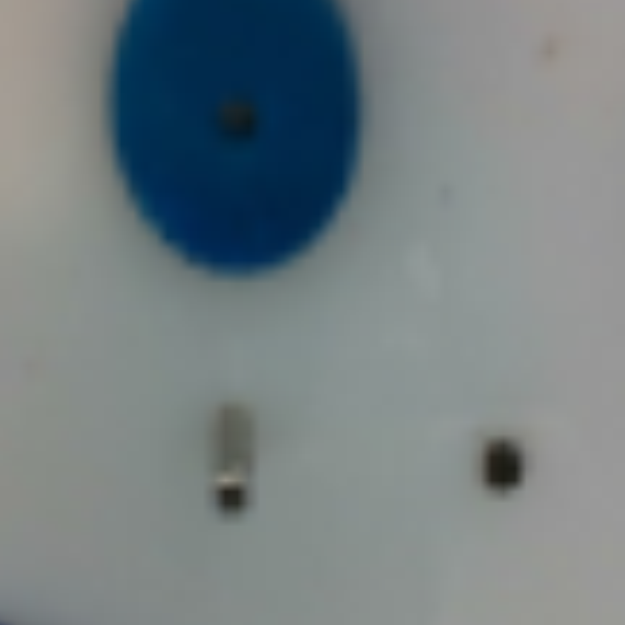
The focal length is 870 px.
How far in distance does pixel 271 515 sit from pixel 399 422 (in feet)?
0.189

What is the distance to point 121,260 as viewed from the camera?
0.274m

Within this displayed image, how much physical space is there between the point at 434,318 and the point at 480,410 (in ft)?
0.119

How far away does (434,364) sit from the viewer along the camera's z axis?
0.277 metres

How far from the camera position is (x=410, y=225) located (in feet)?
0.861

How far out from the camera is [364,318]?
0.896ft

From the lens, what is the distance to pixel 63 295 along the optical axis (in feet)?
0.920

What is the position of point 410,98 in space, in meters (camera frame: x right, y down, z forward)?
(0.029, -0.063, 0.251)

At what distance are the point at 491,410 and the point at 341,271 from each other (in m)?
0.069

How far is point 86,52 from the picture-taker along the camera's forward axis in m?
0.255

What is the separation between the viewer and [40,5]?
9.88 inches

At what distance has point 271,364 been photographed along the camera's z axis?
0.921 feet

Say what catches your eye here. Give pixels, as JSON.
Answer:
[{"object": "blue gear", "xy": [248, 86]}]

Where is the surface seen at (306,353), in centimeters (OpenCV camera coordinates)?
(-0.2, 1.3, 27.8)

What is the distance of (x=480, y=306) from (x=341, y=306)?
0.044m
